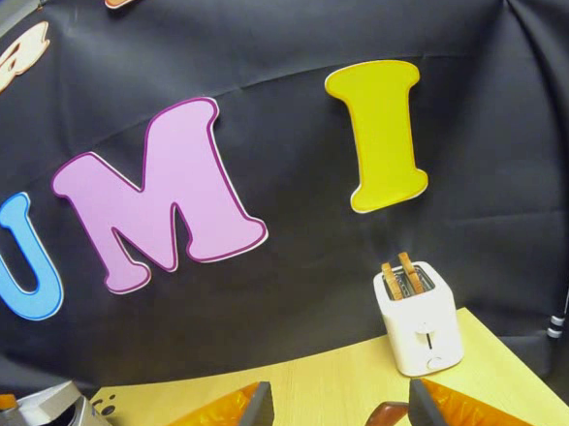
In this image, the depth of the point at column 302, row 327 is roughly 23.9 inches.
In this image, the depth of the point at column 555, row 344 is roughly 16.8 inches.
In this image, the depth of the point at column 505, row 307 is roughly 20.2 inches.
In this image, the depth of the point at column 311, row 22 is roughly 17.0 inches.
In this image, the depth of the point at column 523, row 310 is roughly 19.3 inches.
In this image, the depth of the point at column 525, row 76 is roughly 16.3 inches.
